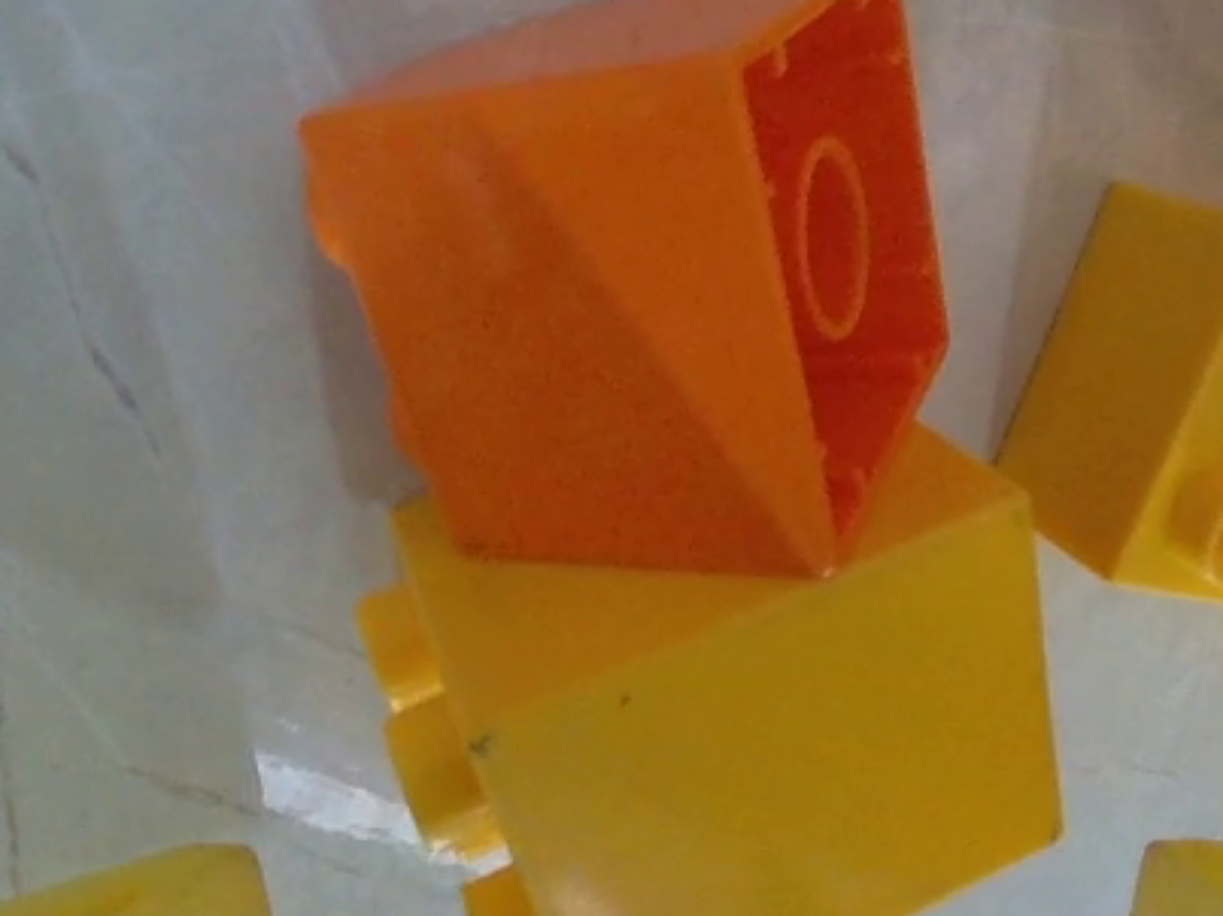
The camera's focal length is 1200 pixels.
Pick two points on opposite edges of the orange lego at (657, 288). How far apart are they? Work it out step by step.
Physical span ≈ 4.0 cm
Edges: (374, 336), (934, 243)
Apparent span = √((934 − 374)² + (336 − 243)²) = 568 px
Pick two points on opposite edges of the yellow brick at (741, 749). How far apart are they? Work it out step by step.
Physical span ≈ 4.5 cm
Edges: (410, 797), (1046, 706)
Apparent span = √((1046 − 410)² + (797 − 706)²) = 642 px
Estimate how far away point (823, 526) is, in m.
0.071
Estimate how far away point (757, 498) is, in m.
0.071
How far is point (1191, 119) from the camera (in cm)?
10.8
